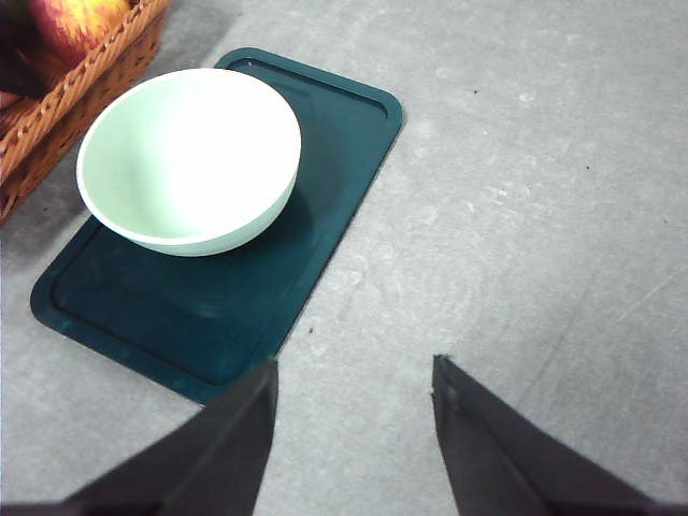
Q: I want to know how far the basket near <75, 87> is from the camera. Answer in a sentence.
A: The distance from the camera to the basket near <75, 87> is 32 centimetres.
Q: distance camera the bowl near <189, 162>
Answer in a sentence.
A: The distance from the camera to the bowl near <189, 162> comes out to 34 centimetres.
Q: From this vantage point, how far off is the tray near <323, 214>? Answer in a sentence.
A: The scene depth at the tray near <323, 214> is 35 centimetres.
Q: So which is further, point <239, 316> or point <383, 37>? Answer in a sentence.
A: Comparing point <383, 37> and point <239, 316>, the more distant object is point <383, 37>.
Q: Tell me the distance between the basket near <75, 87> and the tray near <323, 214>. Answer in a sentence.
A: The tray near <323, 214> lies at a distance from the basket near <75, 87> of about 18 centimetres.
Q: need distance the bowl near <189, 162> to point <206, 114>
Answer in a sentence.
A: Measured in 3D, the distance from the bowl near <189, 162> to point <206, 114> is 4 centimetres.
